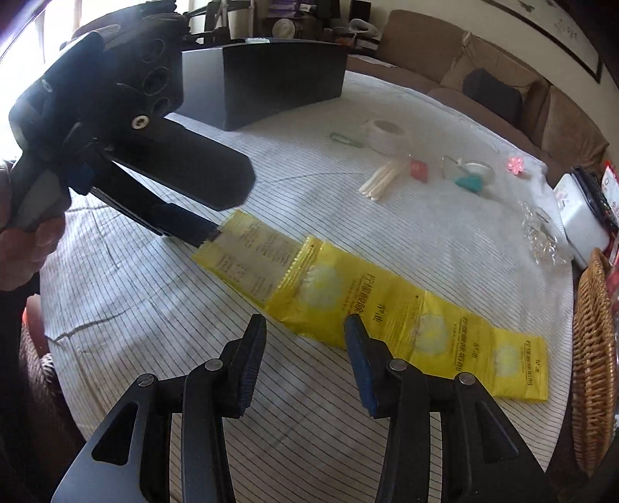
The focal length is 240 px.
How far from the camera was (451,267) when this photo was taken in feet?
0.56

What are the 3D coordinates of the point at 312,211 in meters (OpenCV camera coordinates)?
(0.006, -0.036, 0.189)

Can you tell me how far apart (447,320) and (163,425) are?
0.16m

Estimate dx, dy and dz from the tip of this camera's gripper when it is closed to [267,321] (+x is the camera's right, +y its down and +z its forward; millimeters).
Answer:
(-23, 2, 4)

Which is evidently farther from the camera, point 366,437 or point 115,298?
point 115,298

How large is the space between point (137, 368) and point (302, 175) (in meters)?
0.21

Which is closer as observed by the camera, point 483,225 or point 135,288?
point 135,288

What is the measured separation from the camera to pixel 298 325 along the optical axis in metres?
0.13

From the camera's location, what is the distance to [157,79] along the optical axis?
0.10 meters

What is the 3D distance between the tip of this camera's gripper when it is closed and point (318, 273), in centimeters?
3.0

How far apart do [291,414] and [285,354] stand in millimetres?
34

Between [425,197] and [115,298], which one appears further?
[425,197]

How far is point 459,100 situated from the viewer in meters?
0.76

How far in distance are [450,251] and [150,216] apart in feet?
0.76

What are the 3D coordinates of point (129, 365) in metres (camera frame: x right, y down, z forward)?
(-0.105, 0.066, 0.103)

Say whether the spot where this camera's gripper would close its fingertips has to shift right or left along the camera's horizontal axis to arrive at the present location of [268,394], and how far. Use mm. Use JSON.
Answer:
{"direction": "left", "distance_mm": 20}

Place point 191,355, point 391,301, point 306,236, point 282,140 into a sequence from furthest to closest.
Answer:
point 282,140 > point 306,236 > point 391,301 > point 191,355

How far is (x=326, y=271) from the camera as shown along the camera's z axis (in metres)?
0.14

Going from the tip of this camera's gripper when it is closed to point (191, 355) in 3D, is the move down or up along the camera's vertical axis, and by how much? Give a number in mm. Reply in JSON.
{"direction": "down", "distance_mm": 19}

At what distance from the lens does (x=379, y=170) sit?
23.3 cm

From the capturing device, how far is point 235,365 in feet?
0.26

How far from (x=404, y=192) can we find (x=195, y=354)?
8.95 inches

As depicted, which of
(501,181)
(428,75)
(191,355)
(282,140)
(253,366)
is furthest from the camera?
(428,75)

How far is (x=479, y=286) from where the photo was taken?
0.16 meters

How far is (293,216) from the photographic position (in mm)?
183

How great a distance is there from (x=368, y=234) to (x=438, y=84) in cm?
144.2

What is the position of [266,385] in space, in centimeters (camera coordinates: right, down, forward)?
(-2.0, 6.9, 11.2)
